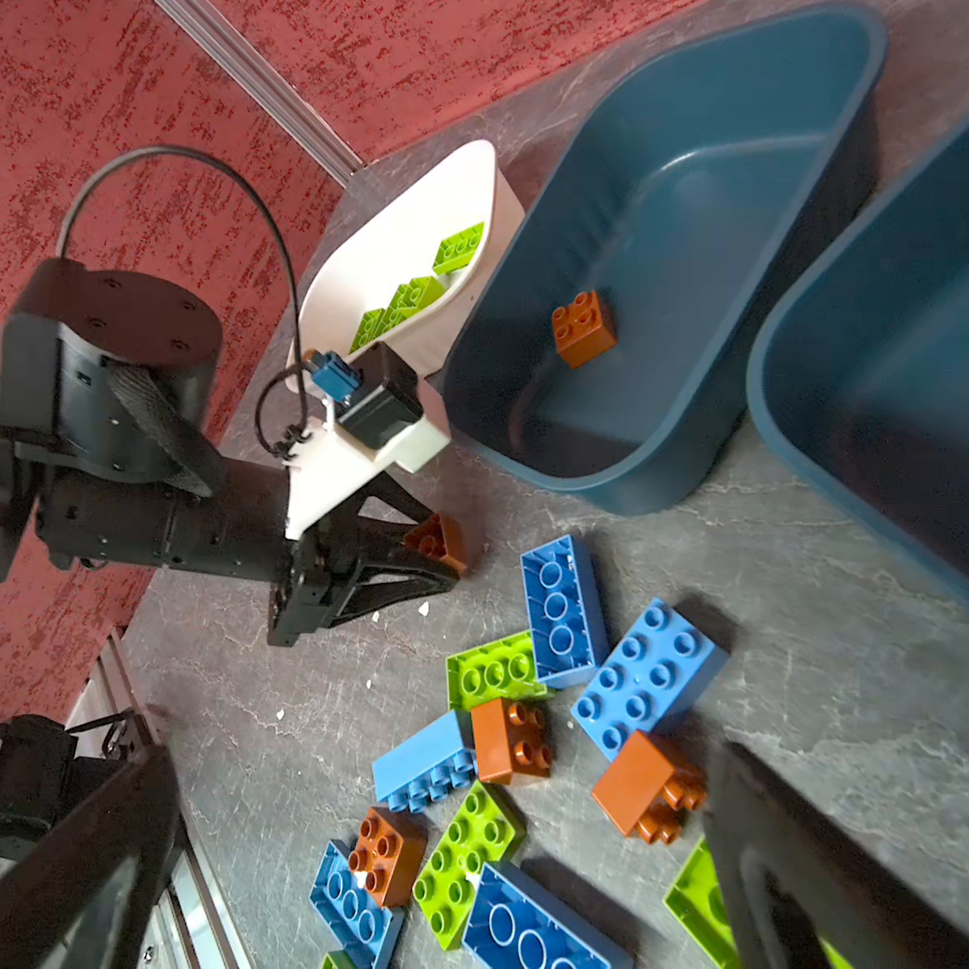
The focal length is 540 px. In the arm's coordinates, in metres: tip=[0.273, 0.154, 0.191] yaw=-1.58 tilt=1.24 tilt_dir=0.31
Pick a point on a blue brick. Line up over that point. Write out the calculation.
Blue brick: pixel (665, 660)
Where the gripper would land: (749, 846)
Offset right in the picture ≈ -0.007 m
Offset up in the picture ≈ 0.061 m
Picture right, in the arm's axes = (cos(yaw), sin(yaw)) = (cos(-1.58), sin(-1.58)) = (-0.009, -1.000)
Picture up, in the arm's axes = (-sin(yaw), cos(yaw)) = (1.000, -0.009)
Move = offset right * picture right + offset up * picture up = -0.007 * (-0.009, -1.000) + 0.061 * (1.000, -0.009) = (0.061, 0.006) m
Target = tip + move = (0.273, 0.154) + (0.061, 0.006) = (0.334, 0.160) m
Distance to move = sqrt(0.061^2 + 0.006^2) = 0.061 m
Lined up before the move (within 0.02 m)? 0.061 >= 0.02, so no
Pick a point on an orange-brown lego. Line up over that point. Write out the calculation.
Orange-brown lego: pixel (649, 785)
Where the gripper would land: (749, 846)
Offset right in the picture ≈ -0.020 m
Offset up in the picture ≈ 0.018 m
Picture right, in the arm's axes = (cos(yaw), sin(yaw)) = (cos(-1.58), sin(-1.58)) = (-0.009, -1.000)
Picture up, in the arm's axes = (-sin(yaw), cos(yaw)) = (1.000, -0.009)
Move = offset right * picture right + offset up * picture up = -0.020 * (-0.009, -1.000) + 0.018 * (1.000, -0.009) = (0.018, 0.020) m
Target = tip + move = (0.273, 0.154) + (0.018, 0.020) = (0.291, 0.174) m
Distance to move = sqrt(0.018^2 + 0.020^2) = 0.027 m
Lined up before the move (within 0.02 m)? 0.027 >= 0.02, so no
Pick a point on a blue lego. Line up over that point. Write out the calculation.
Blue lego: pixel (429, 765)
Where the gripper would land: (749, 846)
Offset right in the picture ≈ -0.131 m
Offset up in the picture ≈ 0.038 m
Picture right, in the arm's axes = (cos(yaw), sin(yaw)) = (cos(-1.58), sin(-1.58)) = (-0.009, -1.000)
Picture up, in the arm's axes = (-sin(yaw), cos(yaw)) = (1.000, -0.009)
Move = offset right * picture right + offset up * picture up = -0.131 * (-0.009, -1.000) + 0.038 * (1.000, -0.009) = (0.039, 0.131) m
Target = tip + move = (0.273, 0.154) + (0.039, 0.131) = (0.312, 0.285) m
Distance to move = sqrt(0.039^2 + 0.131^2) = 0.137 m
Lined up before the move (within 0.02 m)? 0.137 >= 0.02, so no
